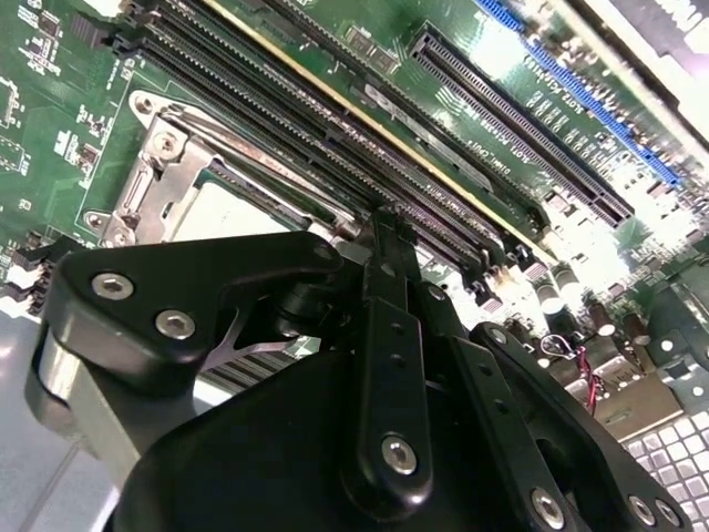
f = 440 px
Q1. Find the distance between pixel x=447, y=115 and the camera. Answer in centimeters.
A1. About 13.6 cm.

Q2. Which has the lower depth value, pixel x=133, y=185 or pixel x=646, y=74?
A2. Pixel x=646, y=74.

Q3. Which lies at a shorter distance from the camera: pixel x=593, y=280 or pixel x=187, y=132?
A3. Pixel x=187, y=132.

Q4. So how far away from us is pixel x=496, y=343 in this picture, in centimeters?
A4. About 11.3 cm.

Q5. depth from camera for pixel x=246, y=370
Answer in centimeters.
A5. About 21.0 cm.

